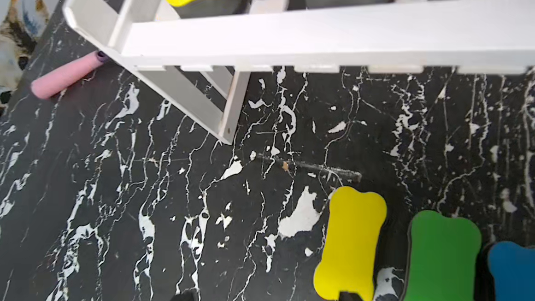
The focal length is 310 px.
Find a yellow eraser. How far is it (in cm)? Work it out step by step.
Position in the image: (351, 241)
Edge pixels: (325, 241), (376, 249)
Span in pixels = √((376 − 325)² + (249 − 241)²) = 52 px
Physical span ≈ 3.4 cm
Distance from the camera = focal length × physical span ÷ span in pixels = 310 × 3.4 ÷ 52 = 20.3 cm
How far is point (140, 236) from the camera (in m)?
0.297
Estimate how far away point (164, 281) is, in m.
0.271
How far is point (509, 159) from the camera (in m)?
0.210
